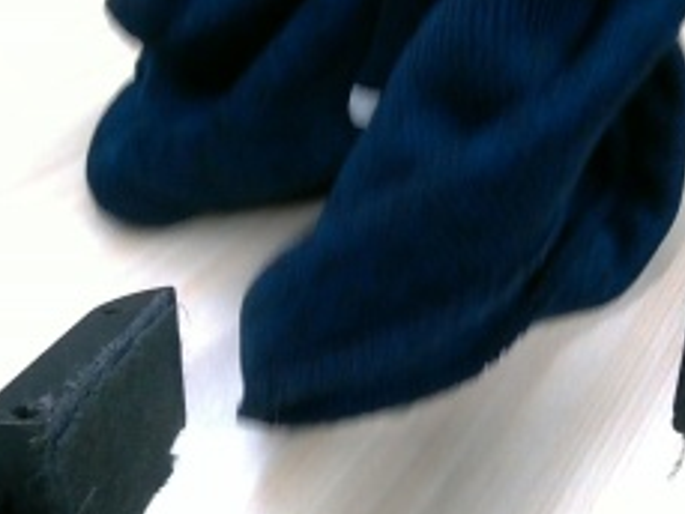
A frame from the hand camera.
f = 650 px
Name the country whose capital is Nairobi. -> Kenya
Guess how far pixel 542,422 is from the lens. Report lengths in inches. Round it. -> 8
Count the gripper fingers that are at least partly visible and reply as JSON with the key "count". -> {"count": 2}
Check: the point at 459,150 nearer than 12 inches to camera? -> Yes
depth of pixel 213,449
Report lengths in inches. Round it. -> 7
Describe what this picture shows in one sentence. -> A close-up, slightly blurry view of crumpled dark blue ribbed fabric lying on a light wood-grain surface, with black gripper fingers at the edges.
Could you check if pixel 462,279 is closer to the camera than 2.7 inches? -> No
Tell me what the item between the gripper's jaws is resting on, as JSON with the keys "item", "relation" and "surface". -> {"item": "dark blue ribbed fabric", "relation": "on", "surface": "pale wood-grain surface"}
